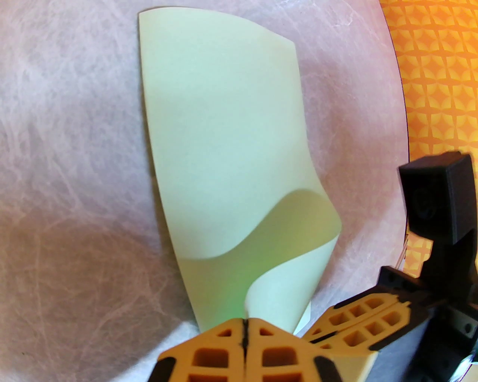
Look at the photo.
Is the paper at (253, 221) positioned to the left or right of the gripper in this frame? I'm going with right.
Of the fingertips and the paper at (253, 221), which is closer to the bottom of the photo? The fingertips are closer to the bottom edge than the paper at (253, 221).
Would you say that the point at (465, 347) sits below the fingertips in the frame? Yes.
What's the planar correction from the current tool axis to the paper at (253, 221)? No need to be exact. Move the gripper 0.01 meters right and 0.02 meters up.
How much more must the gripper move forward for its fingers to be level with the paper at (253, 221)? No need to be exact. About 0.04 meters.
